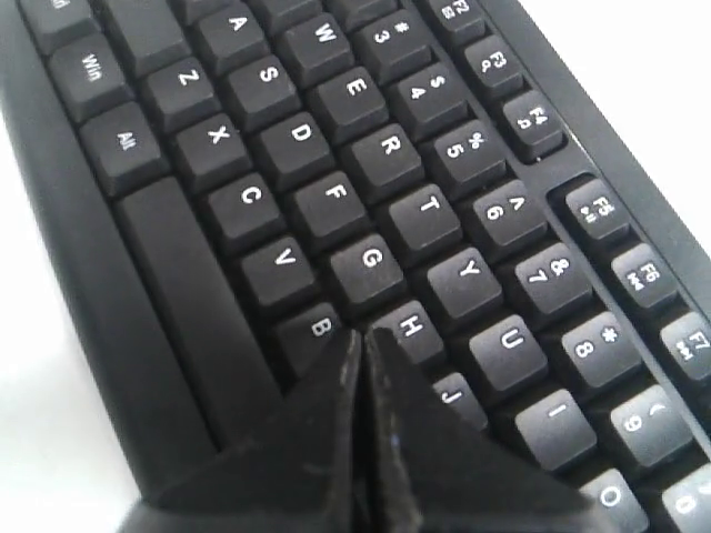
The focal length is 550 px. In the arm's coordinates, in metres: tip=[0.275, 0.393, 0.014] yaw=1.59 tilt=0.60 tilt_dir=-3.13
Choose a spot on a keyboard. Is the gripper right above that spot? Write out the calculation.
Keyboard: pixel (262, 177)
Going straight down, the gripper lands at: (361, 398)
Offset right in the picture ≈ -0.025 m
Offset up in the picture ≈ 0.053 m
Picture right, in the arm's axes = (cos(yaw), sin(yaw)) = (cos(1.59), sin(1.59)) = (-0.019, 1.000)
Picture up, in the arm's axes = (-sin(yaw), cos(yaw)) = (-1.000, -0.019)
Move = offset right × picture right + offset up × picture up = -0.025 × (-0.019, 1.000) + 0.053 × (-1.000, -0.019) = (-0.053, -0.026) m
Target = tip + move = (0.275, 0.393) + (-0.053, -0.026) = (0.222, 0.367) m
Distance to move = √((-0.053)² + (-0.026)²) = 0.059 m
Lined up (within 0.02 m)? 0.059 ≥ 0.02, so no
